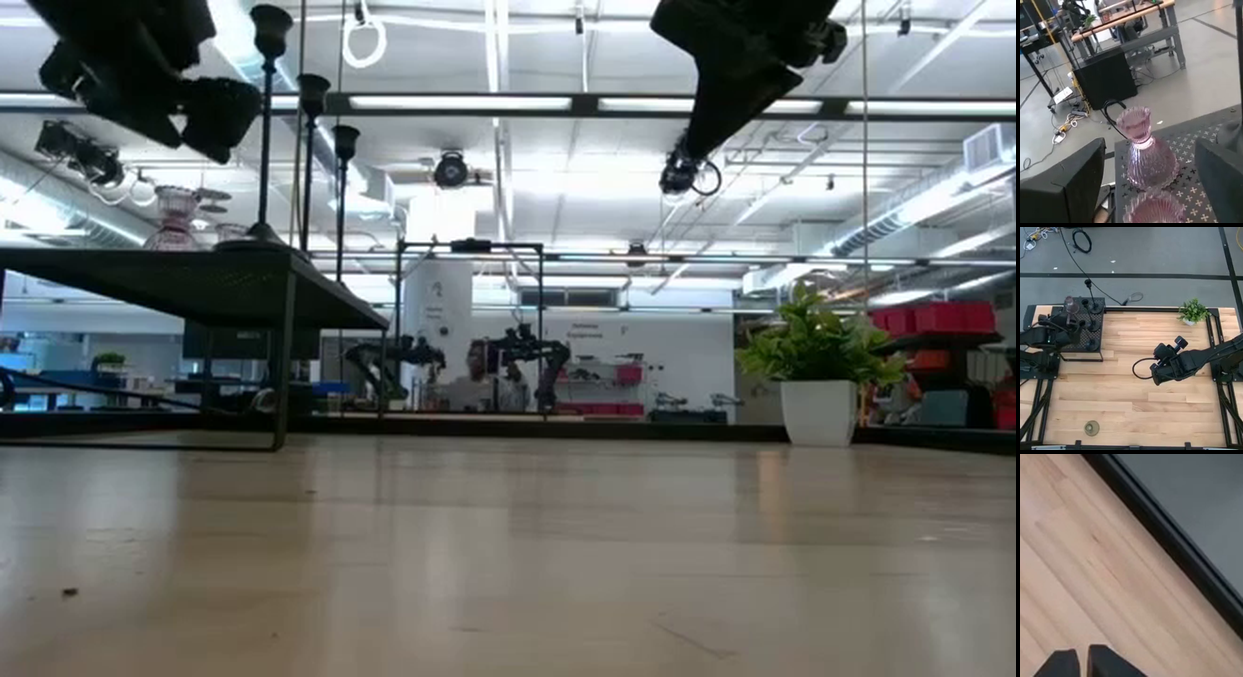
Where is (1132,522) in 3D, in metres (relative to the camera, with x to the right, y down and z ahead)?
(-0.001, -0.043, 0.477)

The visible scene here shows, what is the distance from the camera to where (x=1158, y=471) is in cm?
206.0

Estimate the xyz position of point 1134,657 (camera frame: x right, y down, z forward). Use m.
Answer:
(0.001, 0.079, 0.397)

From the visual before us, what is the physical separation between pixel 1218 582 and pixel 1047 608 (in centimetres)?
19.3

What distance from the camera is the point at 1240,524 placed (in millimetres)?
2233

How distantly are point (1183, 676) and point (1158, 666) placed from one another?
28 millimetres

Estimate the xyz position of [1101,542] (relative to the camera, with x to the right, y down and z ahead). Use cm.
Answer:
(-3.0, -2.1, 43.8)

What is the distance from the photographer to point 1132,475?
483 millimetres

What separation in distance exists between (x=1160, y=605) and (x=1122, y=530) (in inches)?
3.24

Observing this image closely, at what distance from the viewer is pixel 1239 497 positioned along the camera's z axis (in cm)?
233.8

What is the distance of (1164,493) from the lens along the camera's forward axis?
2010mm

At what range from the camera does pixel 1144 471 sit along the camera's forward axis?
2001 millimetres

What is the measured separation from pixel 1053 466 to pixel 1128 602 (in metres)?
0.152

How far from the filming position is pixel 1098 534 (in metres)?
0.441

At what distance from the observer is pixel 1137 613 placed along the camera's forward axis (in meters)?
0.423

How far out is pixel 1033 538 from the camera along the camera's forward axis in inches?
15.45
